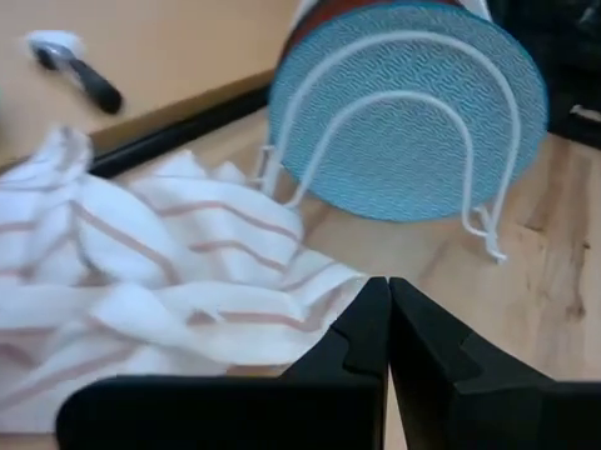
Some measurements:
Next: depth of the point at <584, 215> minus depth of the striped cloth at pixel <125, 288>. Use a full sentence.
With the striped cloth at pixel <125, 288> set to zero depth, the point at <584, 215> sits at 18.3 centimeters.

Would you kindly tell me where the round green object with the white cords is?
The round object with the white cords is blue rather than green, and it is at the top of the picture, right of centre.

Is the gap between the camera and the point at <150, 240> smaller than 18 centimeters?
no

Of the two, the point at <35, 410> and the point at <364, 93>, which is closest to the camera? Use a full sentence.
Of the point at <35, 410> and the point at <364, 93>, the shallower in depth is the point at <35, 410>.

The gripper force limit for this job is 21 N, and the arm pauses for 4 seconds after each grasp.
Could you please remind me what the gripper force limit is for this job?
21 N

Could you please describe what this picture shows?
A black gripper is at the bottom of the view, with a crumpled striped cloth and a round textured object with white cords on a wooden surface beyond it.

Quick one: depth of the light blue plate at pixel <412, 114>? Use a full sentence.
In camera coordinates, the light blue plate at pixel <412, 114> has a depth of 31.4 centimeters.

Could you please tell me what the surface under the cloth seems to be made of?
Wood

